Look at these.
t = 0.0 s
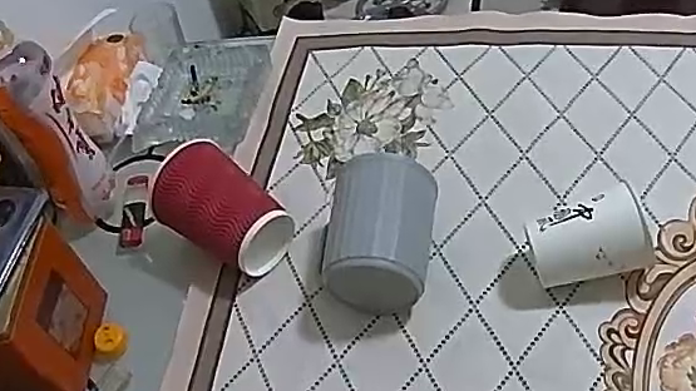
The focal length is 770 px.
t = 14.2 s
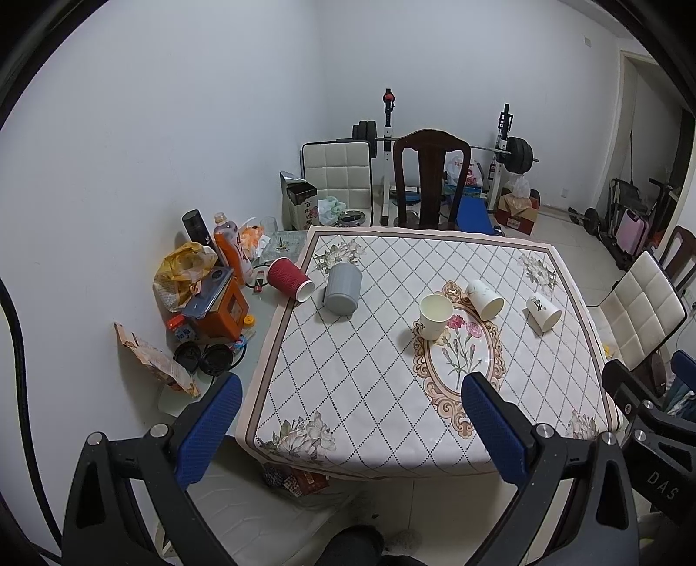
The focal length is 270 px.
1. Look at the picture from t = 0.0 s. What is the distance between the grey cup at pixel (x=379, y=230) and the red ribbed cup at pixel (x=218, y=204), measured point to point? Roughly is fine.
141 mm.
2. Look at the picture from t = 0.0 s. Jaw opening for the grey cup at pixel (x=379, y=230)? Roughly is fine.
80 mm.
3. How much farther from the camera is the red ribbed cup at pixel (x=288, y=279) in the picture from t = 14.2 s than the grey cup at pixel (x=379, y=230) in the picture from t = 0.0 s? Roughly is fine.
84 mm.
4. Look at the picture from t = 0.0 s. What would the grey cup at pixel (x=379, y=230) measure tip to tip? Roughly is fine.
125 mm.
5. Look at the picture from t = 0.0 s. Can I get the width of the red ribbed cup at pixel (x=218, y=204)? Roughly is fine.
74 mm.
